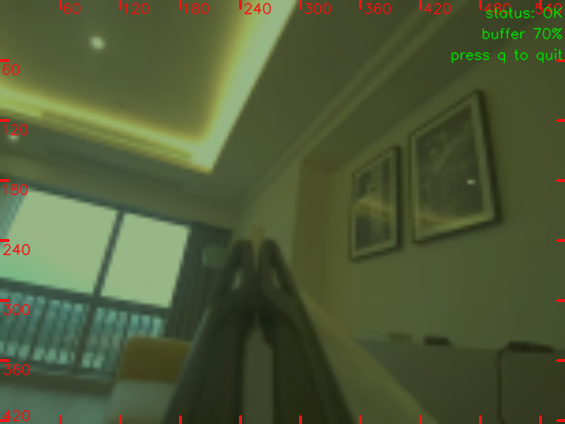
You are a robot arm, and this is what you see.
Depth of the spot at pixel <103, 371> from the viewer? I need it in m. 3.2
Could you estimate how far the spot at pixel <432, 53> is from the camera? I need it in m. 1.6
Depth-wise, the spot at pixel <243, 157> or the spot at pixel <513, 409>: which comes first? spot at pixel <513, 409>
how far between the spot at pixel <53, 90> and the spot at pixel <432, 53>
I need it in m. 2.9
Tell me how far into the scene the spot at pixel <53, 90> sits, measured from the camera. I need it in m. 2.6
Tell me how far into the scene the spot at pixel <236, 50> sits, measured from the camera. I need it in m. 2.1
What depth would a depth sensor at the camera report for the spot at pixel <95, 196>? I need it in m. 3.5
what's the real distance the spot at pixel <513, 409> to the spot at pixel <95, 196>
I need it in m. 3.9
